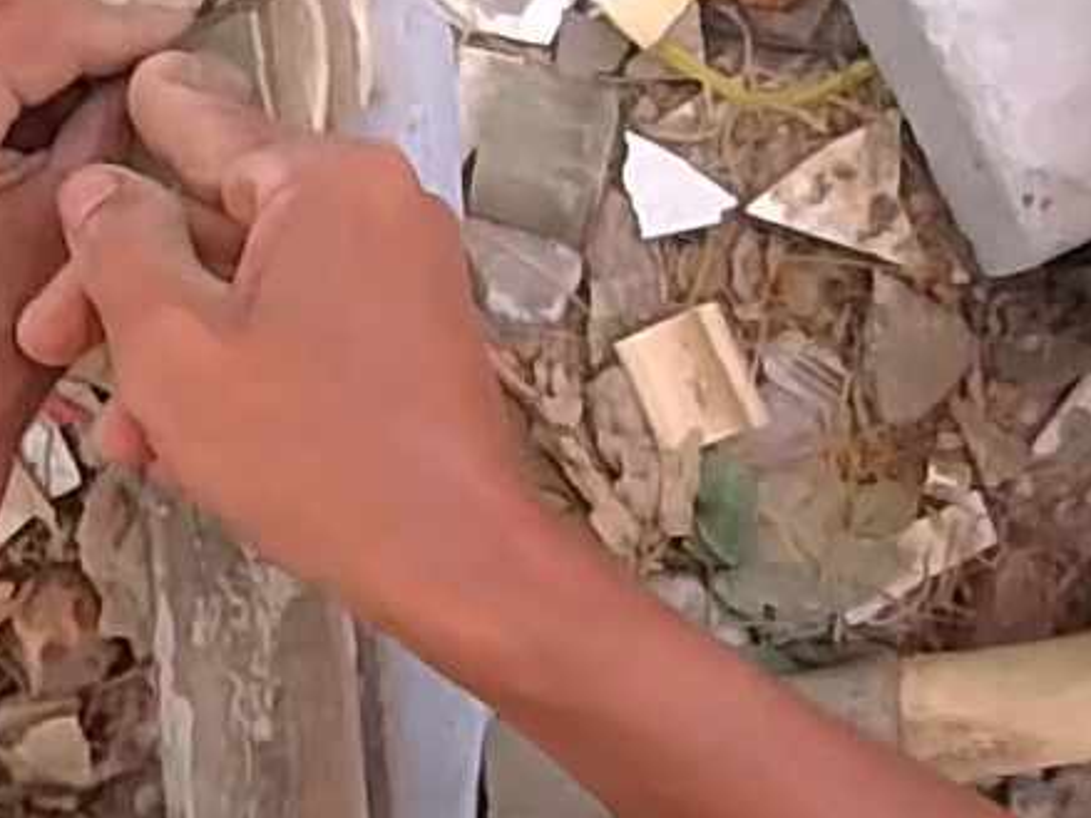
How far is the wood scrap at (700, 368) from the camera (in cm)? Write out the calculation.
Edges: (665, 318), (720, 442)
Real size: about 5.9 cm
Size in the image = sqrt((720 - 665)^2 + (442 - 318)^2) = 136 px
Focal length: about 1430 px
Depth = focal length * real size / size in the image = 1430 * 5.9 / 136 = 62.0 cm
